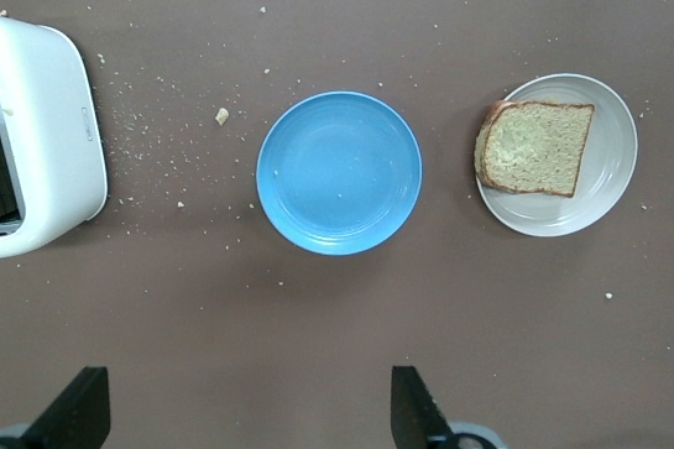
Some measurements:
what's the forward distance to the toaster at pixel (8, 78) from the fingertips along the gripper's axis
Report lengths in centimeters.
25.7 cm
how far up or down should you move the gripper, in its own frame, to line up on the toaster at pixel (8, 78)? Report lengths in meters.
0.141 m up
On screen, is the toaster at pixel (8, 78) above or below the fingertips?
above
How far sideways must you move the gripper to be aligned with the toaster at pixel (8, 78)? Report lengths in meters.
0.226 m to the left
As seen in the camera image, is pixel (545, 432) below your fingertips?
yes
